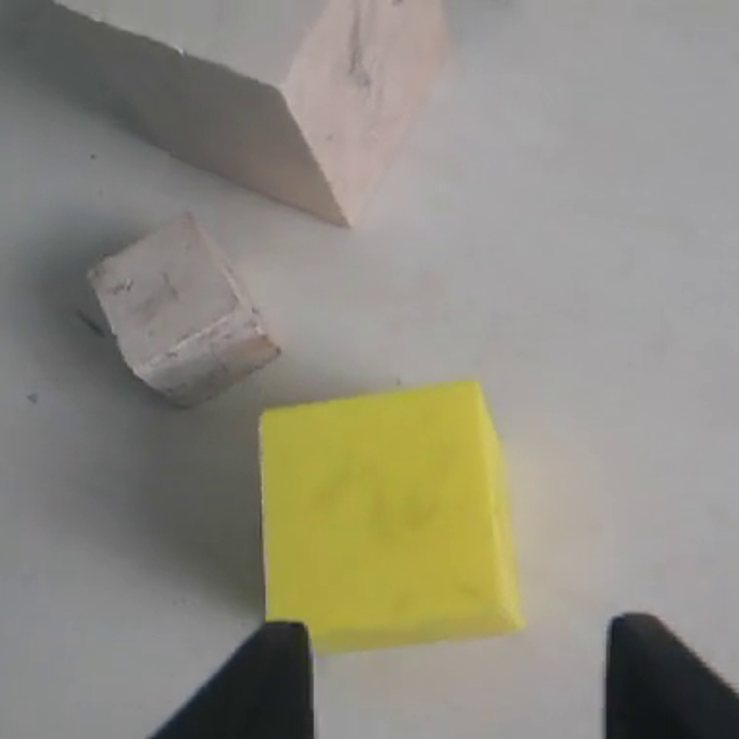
**teleop here, will the small wooden cube at pixel (x=183, y=318) fit between the pads at 0.03m open?**
no

**Which of the small wooden cube at pixel (x=183, y=318) or the yellow cube at pixel (x=383, y=485) is the shorter distance from the camera?**
the yellow cube

